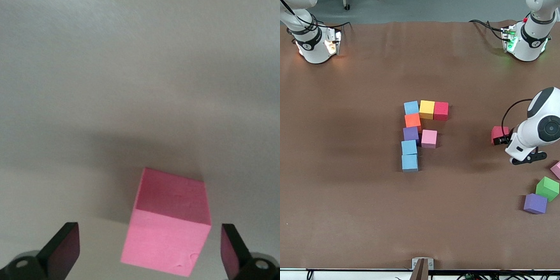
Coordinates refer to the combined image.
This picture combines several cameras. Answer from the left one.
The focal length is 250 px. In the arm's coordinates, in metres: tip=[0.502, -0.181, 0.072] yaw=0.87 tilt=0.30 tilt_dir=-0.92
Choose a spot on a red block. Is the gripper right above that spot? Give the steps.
Red block: pixel (170, 224)
Going straight down, the gripper lands at: (153, 218)
Offset right in the image ~ 0.012 m
Offset up in the image ~ -0.005 m
Image right, in the arm's axes = (cos(yaw), sin(yaw)) = (cos(0.87), sin(0.87)) = (0.645, 0.764)
Image up, in the arm's axes = (-sin(yaw), cos(yaw)) = (-0.764, 0.645)
Move = offset right * image right + offset up * image up = 0.012 * (0.645, 0.764) + (-0.005) * (-0.764, 0.645) = (0.012, 0.006) m
Target = tip + move = (0.502, -0.181) + (0.012, 0.006) = (0.514, -0.175) m
Length of the move = sqrt(0.012**2 + 0.006**2) = 0.013 m
Lined up (within 0.02 m)? 0.013 < 0.02, so yes
